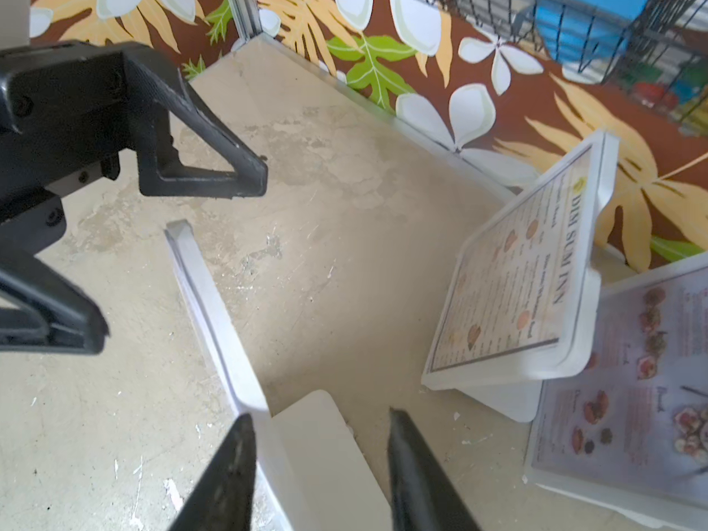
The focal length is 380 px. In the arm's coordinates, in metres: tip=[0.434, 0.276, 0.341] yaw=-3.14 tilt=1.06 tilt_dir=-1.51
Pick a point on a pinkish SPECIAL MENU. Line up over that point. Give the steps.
Pinkish SPECIAL MENU: at (683, 416)
Where the gripper would land: (354, 476)
Gap right in the image ≈ 0.210 m
Gap up in the image ≈ 0.028 m
Image right, in the arm's axes = (cos(yaw), sin(yaw)) = (cos(-3.14), sin(-3.14)) = (-1.000, -0.002)
Image up, in the arm's axes = (-sin(yaw), cos(yaw)) = (0.002, -1.000)
Move = gap right · image right + gap up · image up = 0.210 · (-1.000, -0.002) + 0.028 · (0.002, -1.000) = (-0.210, -0.028) m
Goal = tip + move = (0.434, 0.276) + (-0.210, -0.028) = (0.224, 0.248) m
Length of the move = √((-0.210)² + (-0.028)²) = 0.212 m
Lined up to begin with (within 0.02 m)? 0.212 ≥ 0.02, so no
